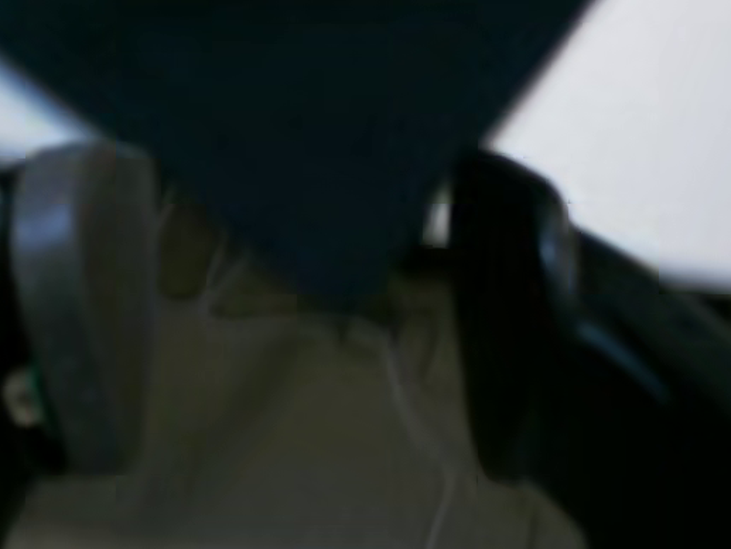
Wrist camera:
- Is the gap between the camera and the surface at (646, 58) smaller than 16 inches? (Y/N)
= Y
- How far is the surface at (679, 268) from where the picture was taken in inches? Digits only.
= 7.4
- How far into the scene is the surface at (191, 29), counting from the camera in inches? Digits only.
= 5.9
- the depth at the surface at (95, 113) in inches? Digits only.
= 5.9
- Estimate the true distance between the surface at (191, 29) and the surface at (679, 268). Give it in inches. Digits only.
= 4.8
